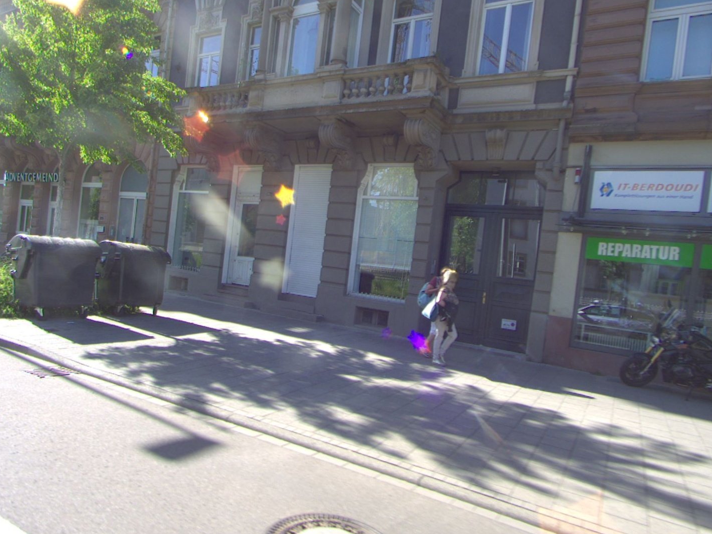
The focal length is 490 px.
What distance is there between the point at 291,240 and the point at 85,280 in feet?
18.2

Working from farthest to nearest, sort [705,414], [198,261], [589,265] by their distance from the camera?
[198,261] → [589,265] → [705,414]

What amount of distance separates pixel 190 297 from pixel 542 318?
9675mm

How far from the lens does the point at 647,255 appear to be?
912 cm

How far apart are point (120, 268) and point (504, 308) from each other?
804 centimetres

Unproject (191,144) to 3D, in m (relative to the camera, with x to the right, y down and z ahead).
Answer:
(-4.47, -3.19, 13.28)

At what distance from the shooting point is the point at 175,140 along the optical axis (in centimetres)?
1183

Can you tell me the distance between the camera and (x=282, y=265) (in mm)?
13022

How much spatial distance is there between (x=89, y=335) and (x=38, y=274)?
1.56 m

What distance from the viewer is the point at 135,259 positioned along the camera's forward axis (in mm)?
9666

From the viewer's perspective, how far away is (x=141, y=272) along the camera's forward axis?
9813 millimetres

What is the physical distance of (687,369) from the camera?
7.76 meters

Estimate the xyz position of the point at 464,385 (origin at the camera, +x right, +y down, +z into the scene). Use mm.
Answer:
(1552, 1649, 7192)

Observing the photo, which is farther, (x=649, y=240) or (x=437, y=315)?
(x=649, y=240)

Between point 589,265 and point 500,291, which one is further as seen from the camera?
point 500,291

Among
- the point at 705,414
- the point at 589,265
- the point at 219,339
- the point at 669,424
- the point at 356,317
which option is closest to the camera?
the point at 669,424

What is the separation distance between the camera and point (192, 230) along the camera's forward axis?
1659cm

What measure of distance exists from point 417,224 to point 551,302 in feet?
10.8

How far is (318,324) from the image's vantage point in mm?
11628

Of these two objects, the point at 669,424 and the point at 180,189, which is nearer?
the point at 669,424

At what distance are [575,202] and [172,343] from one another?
7.75m

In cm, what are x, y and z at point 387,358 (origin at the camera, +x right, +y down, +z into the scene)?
(54, 152, 855)

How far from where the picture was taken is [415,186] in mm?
11549
